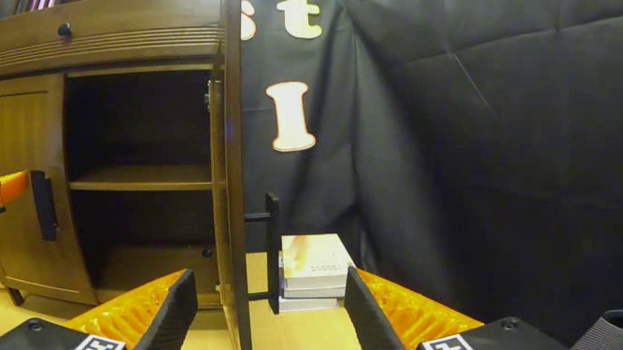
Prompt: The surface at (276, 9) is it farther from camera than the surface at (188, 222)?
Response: yes

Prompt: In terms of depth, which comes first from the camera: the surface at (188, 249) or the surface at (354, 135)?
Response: the surface at (188, 249)

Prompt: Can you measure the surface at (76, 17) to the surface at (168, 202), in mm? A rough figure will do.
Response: ~665 millimeters

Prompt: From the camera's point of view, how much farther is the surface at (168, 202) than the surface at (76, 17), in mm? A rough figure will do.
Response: ~516 millimeters

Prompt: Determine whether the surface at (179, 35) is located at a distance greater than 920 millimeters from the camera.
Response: no

